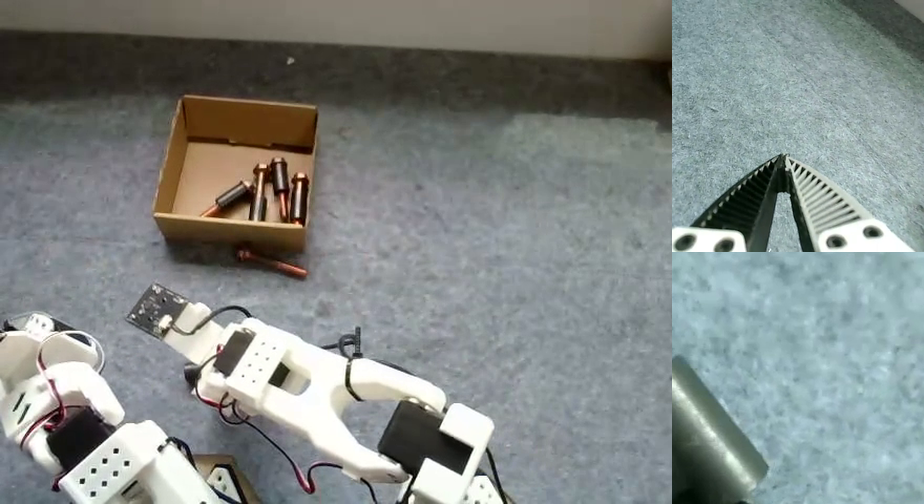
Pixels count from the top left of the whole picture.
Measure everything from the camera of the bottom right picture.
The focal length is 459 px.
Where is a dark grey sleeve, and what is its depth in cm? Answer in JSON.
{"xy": [693, 433], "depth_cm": 10.2}
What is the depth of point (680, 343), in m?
0.111
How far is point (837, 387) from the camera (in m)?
0.112
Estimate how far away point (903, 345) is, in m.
0.111
